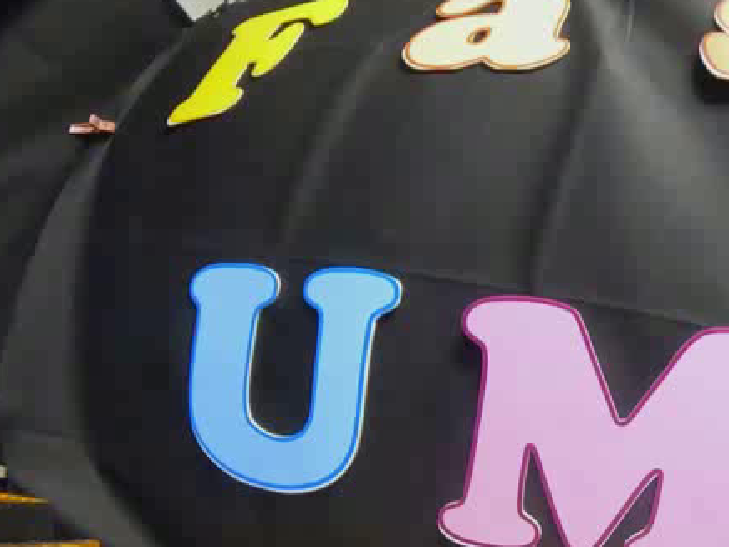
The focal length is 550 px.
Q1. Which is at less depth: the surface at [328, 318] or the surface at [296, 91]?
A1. surface at [328, 318]

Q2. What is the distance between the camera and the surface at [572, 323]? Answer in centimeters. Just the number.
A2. 47.1

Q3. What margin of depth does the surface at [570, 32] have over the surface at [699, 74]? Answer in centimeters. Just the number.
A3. 9.5

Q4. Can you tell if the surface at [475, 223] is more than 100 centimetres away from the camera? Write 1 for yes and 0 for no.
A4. 0

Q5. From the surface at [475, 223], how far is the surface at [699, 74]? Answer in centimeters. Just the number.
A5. 33.3

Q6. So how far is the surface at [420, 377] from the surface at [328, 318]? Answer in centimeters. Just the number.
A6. 13.0

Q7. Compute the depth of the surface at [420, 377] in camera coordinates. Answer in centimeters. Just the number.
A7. 55.3

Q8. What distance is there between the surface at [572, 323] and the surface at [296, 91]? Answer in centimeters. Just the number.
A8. 56.1

